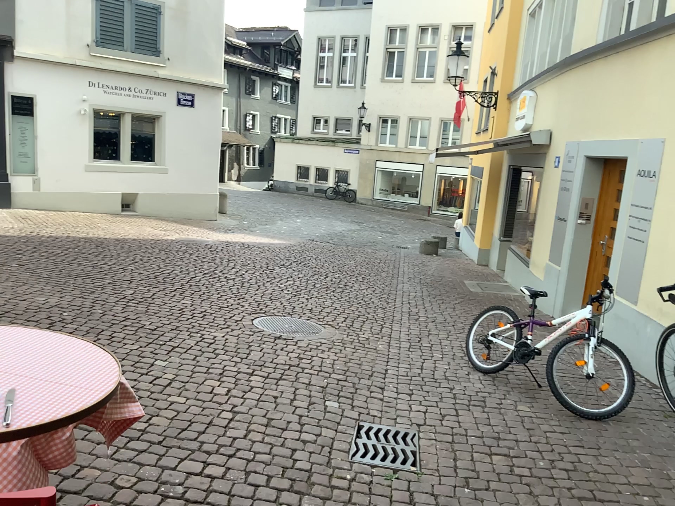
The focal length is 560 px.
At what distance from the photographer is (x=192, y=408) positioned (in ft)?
11.0

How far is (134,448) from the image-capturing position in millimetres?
2777

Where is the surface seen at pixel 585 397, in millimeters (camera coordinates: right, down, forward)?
(1861, 1063, 4129)

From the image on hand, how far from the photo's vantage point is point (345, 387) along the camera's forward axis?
4.10 meters

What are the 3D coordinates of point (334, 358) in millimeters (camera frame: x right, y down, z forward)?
(24, 880, 4699)

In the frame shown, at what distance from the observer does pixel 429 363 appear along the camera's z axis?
488cm

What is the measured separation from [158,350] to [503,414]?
8.39ft

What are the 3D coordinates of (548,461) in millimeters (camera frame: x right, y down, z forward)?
(1221, 1174, 3172)

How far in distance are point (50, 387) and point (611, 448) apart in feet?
10.6

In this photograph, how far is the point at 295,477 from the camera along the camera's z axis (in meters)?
2.73

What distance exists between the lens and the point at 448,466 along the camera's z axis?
120 inches

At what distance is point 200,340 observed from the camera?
15.2 feet

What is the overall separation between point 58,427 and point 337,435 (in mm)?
2131

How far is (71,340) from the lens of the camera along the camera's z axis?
72.5 inches

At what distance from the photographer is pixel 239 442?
3004mm
